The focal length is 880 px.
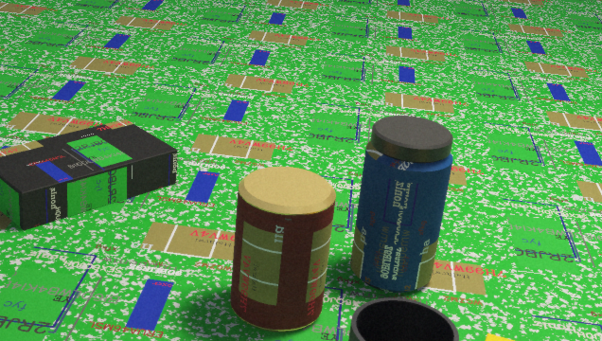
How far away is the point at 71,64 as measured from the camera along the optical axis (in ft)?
3.846

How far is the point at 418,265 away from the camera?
2.401ft

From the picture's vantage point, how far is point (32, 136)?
955 millimetres

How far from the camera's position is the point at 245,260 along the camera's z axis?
660mm

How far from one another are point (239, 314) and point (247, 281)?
3.5 cm

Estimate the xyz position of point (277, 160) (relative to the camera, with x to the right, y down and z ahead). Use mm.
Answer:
(-25, -11, 960)

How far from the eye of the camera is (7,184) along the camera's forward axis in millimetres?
777

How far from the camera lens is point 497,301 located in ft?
2.456

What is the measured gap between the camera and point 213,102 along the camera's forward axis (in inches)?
43.12

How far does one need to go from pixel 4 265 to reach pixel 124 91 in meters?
0.420

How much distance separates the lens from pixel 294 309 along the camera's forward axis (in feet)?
2.192

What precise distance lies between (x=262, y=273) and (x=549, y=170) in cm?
47.1

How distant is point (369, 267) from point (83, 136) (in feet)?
1.081

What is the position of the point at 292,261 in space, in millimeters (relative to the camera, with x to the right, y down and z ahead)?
(-6, 67, 648)

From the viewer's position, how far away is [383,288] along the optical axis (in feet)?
2.421

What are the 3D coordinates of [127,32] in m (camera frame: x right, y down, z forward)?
(-0.264, -0.209, 1.321)
